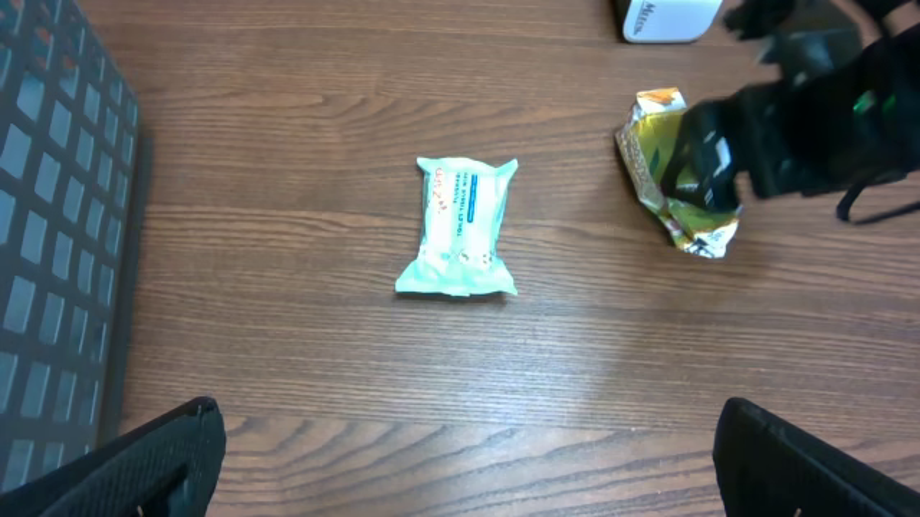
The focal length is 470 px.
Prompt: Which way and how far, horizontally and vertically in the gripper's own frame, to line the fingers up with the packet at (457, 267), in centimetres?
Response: The alignment correction needed for the packet at (457, 267) in the tool frame is 0.3 centimetres left and 8.3 centimetres down.

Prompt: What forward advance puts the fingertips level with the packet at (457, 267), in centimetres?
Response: The along-axis distance from the fingertips to the packet at (457, 267) works out to 23.2 centimetres.

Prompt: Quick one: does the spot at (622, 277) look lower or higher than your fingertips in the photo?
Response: In the photo, the spot at (622, 277) appears higher than the fingertips.

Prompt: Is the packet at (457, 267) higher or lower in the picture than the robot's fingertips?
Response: The packet at (457, 267) is higher in the picture.

